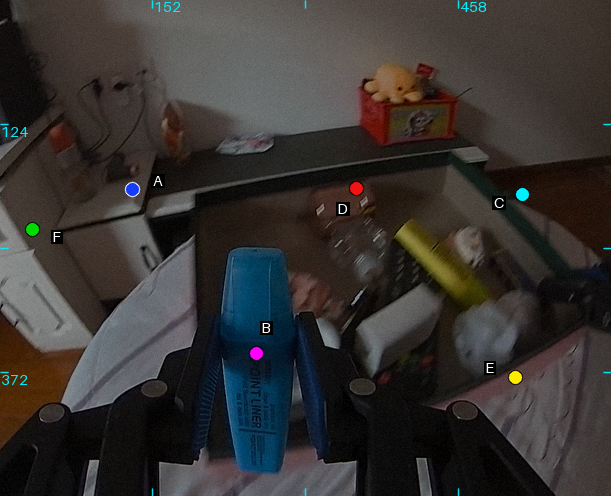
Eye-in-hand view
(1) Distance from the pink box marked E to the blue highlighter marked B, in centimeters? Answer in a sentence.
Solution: That's roughly 17.2 centimetres.
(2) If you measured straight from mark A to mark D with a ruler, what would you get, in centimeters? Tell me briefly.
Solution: Estimated: 86.0 centimetres.
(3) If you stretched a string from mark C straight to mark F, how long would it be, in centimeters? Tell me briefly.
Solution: About 211.2 centimetres, straight-line.
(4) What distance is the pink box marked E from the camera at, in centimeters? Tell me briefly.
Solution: 17.5 centimetres or so.
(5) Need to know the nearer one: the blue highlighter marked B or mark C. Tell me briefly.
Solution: The blue highlighter marked B.
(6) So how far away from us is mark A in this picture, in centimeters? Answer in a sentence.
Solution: I'd estimate 94.0 centimetres.
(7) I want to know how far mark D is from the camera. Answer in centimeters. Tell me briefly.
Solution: Estimated at 30.8 centimetres.
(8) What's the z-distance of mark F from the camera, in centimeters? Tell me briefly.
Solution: Roughly 70.8 centimetres.
